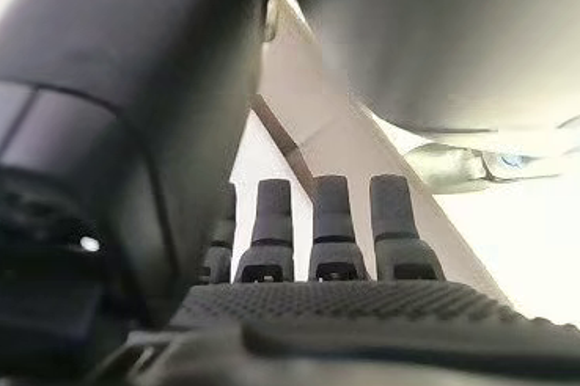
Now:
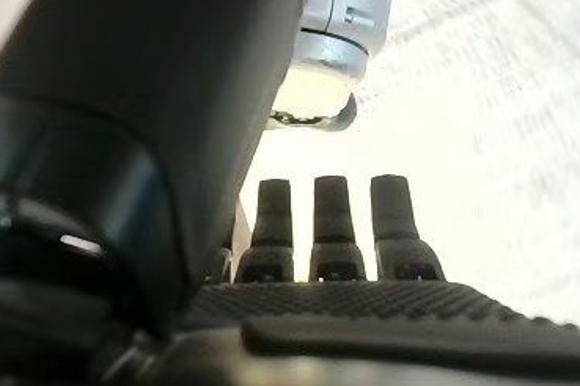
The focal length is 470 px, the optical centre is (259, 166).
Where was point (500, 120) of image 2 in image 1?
out of view
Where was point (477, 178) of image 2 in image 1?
out of view
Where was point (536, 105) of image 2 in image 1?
out of view
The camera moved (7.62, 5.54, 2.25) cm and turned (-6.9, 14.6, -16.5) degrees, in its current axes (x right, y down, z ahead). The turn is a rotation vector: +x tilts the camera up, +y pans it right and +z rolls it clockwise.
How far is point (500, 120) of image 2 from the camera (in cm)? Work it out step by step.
In image 1: out of view, so can't triangulate
Estimated depth ≈ 57.5 cm
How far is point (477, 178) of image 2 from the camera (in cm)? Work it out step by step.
In image 1: out of view, so can't triangulate
Estimated depth ≈ 58.5 cm
